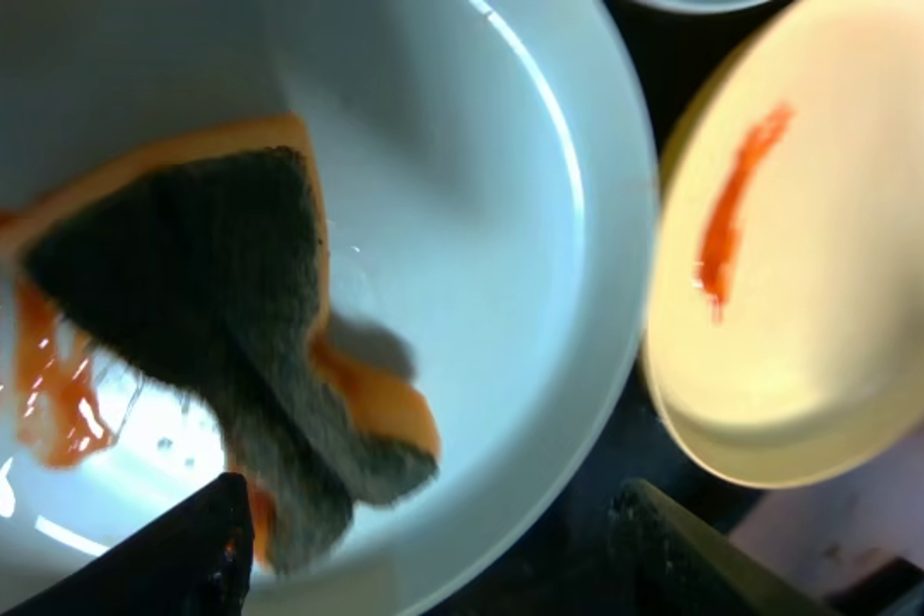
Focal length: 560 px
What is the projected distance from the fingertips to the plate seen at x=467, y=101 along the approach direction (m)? about 0.071 metres
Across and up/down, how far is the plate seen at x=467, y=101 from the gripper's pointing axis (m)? 0.009 metres right, 0.058 metres up
